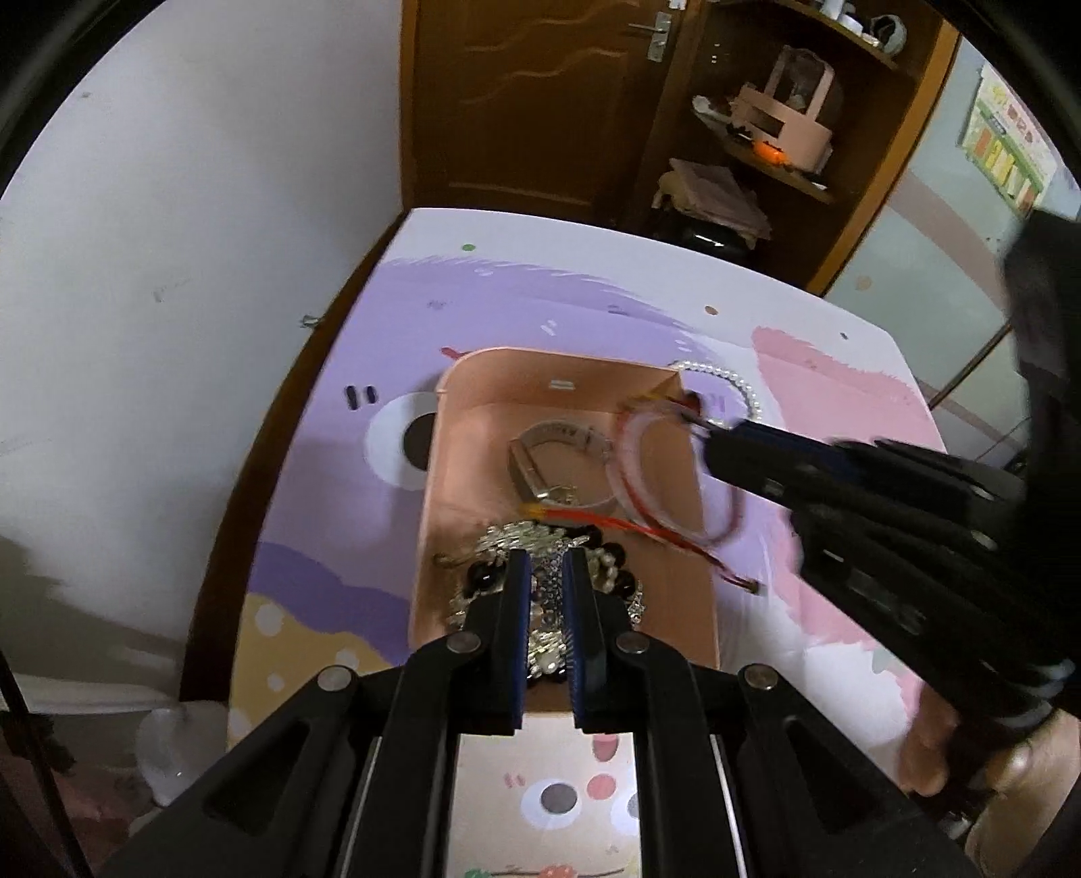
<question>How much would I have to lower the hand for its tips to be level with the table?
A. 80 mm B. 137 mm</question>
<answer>A.</answer>
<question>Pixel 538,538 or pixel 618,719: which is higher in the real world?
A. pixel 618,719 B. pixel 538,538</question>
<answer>A.</answer>
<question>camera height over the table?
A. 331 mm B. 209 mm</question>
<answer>B.</answer>
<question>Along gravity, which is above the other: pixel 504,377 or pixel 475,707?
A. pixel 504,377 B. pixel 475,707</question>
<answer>B.</answer>
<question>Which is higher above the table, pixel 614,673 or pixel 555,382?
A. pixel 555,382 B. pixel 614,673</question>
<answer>B.</answer>
